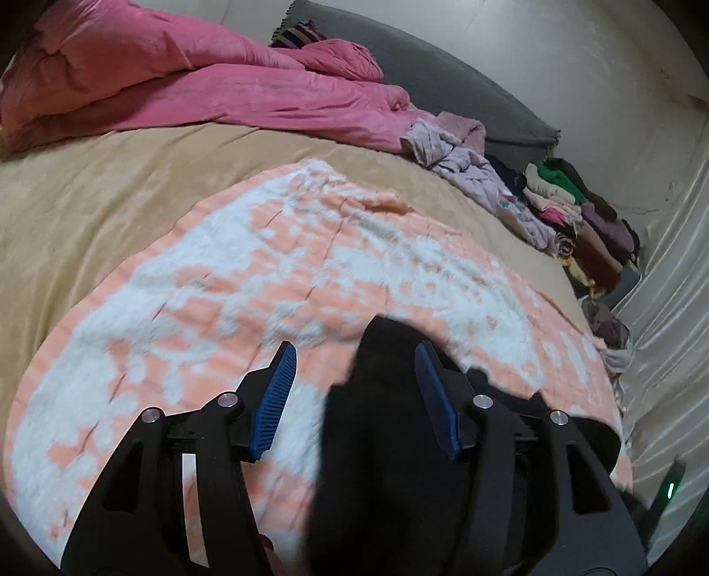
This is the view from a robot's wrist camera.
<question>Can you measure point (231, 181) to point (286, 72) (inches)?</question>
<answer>Around 18.7 in, point to point.</answer>
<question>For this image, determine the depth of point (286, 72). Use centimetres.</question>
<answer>Somewhere near 55.5 cm.</answer>
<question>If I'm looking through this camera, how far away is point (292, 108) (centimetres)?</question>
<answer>It's roughly 55.6 cm from the lens.</answer>
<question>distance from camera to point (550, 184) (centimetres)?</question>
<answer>The depth is 129.7 cm.</answer>
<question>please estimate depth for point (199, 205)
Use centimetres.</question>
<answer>Roughly 25.3 cm from the viewpoint.</answer>
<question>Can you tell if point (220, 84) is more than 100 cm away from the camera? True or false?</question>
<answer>false</answer>
